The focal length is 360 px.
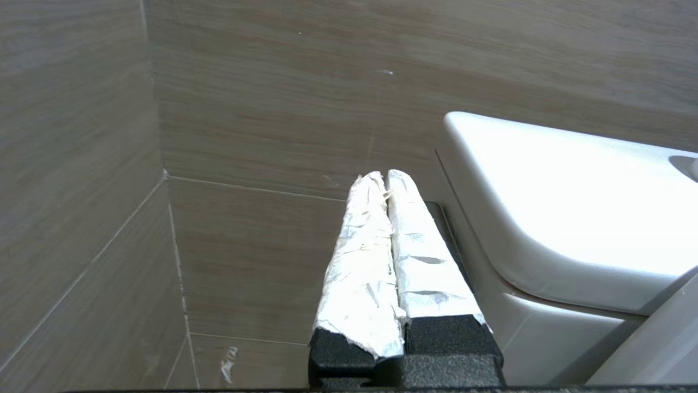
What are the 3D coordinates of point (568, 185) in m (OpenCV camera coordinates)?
(0.135, -0.009, 0.218)

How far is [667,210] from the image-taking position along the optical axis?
0.682 feet

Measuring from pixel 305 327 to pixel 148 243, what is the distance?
284 millimetres

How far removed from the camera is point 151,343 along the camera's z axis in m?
0.496

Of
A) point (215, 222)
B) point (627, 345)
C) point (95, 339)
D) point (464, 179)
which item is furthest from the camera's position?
point (215, 222)

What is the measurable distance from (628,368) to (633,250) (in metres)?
0.053

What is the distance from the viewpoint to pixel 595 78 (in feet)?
1.283

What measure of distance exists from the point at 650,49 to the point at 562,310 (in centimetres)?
37.0

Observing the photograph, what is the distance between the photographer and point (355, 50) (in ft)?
1.252

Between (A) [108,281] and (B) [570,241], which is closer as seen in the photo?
(B) [570,241]

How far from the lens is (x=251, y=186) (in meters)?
0.464

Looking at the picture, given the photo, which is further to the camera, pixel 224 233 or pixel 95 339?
pixel 224 233

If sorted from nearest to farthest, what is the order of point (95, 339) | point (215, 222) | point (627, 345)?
1. point (627, 345)
2. point (95, 339)
3. point (215, 222)

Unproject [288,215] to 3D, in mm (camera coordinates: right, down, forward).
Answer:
(-84, 21, 481)

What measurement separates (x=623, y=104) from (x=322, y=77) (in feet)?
1.139

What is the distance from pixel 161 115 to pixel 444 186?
357mm

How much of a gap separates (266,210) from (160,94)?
0.189m

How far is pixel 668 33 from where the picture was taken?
370 mm

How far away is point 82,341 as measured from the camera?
0.350m

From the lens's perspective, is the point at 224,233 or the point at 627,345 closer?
the point at 627,345

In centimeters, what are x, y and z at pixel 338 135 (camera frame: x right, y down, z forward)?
(-1.4, -7.7, 42.3)

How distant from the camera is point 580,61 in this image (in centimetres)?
38.3

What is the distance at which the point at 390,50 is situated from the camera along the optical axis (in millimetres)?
380
